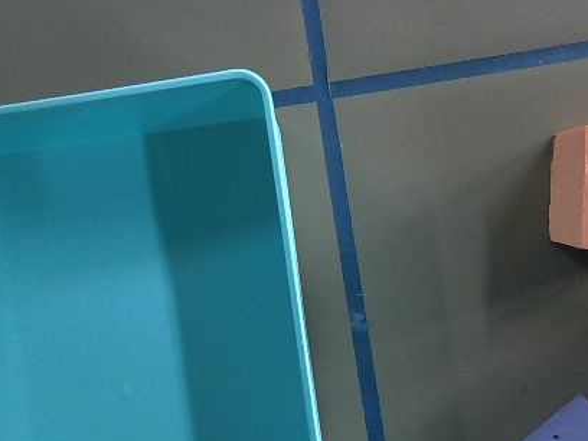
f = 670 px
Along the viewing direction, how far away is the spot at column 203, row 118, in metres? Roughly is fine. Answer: 0.37 m
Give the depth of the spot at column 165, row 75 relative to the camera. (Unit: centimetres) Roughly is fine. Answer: 39 cm
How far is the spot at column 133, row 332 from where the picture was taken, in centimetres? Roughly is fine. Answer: 40 cm
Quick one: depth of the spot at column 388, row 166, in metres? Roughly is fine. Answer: 0.39 m
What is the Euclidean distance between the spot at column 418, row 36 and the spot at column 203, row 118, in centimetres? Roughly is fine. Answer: 13 cm
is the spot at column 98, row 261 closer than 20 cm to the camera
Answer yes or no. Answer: no
